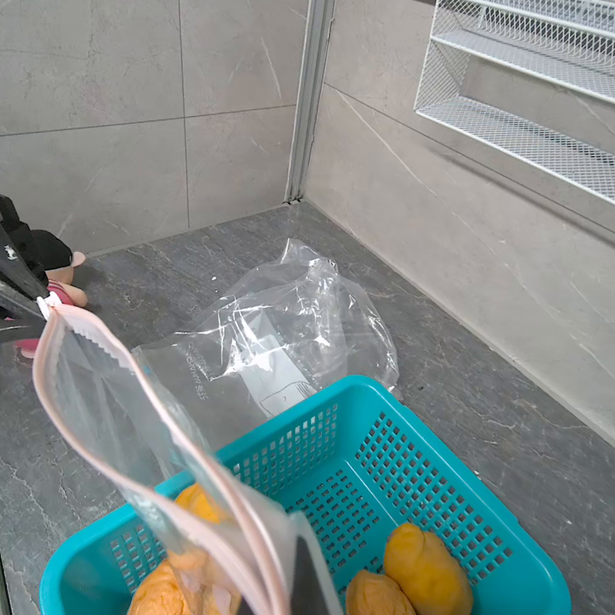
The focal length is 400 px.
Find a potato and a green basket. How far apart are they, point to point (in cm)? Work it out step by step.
Potato: pixel (424, 569), depth ~ 36.2 cm
Green basket: pixel (348, 460), depth ~ 48.9 cm
Offset in the image plane ~ 7.3 cm
Depth offset = 48.9 - 36.2 = 12.7 cm
Total distance = sqrt(offset in the image plane**2 + depth offset**2) = sqrt(7.3**2 + 12.7**2) = 14.6 cm
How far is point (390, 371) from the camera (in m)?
0.53
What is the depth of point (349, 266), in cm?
78.2
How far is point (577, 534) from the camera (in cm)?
46.7
